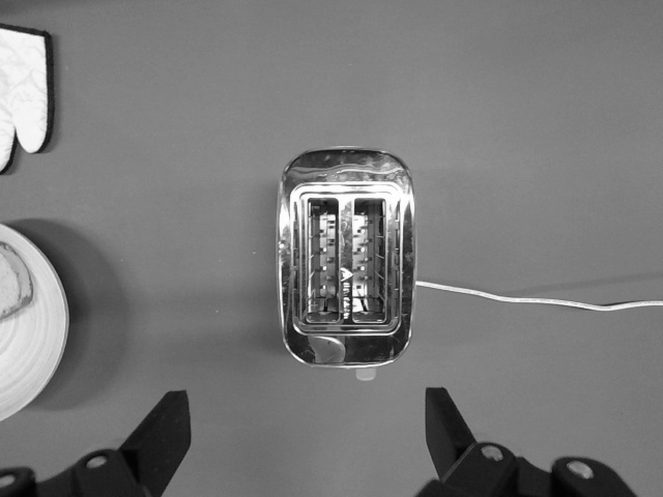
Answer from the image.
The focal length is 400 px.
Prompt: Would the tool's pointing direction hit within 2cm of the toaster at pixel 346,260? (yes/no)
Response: no

